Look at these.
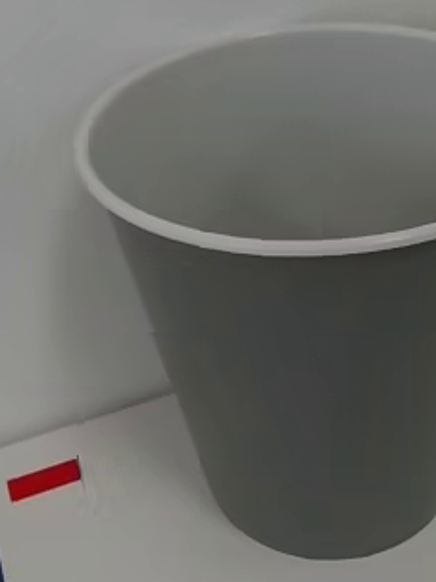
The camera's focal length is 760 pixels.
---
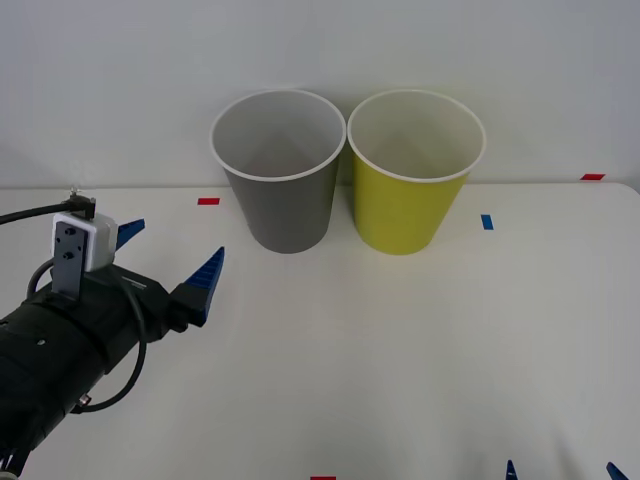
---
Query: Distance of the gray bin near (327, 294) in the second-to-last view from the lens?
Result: 265 mm
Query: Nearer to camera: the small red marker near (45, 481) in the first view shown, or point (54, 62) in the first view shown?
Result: point (54, 62) in the first view shown
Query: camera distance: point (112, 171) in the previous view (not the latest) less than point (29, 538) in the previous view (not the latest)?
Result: yep
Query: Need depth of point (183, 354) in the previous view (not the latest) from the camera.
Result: 333 mm
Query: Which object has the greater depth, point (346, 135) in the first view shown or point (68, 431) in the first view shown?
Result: point (68, 431) in the first view shown
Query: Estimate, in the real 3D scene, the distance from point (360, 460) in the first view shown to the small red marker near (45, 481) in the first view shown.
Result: 222 mm
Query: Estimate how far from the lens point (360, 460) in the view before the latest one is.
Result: 344 mm
